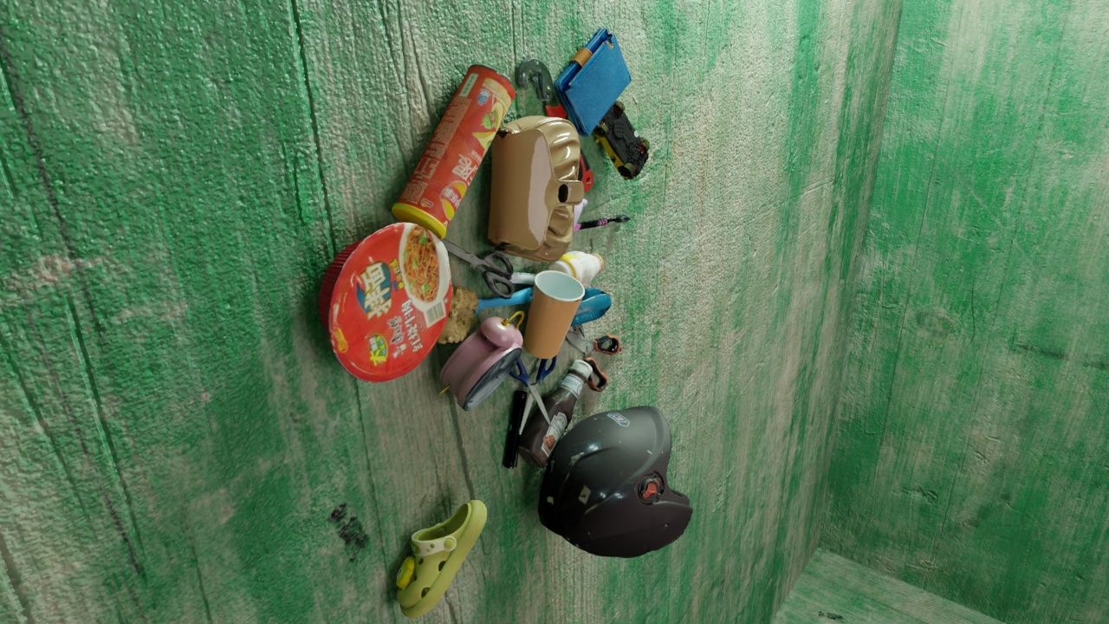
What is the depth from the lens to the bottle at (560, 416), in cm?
136.7
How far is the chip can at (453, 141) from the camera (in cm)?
98.4
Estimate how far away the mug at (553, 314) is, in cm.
123.0
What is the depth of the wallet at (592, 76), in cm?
121.0
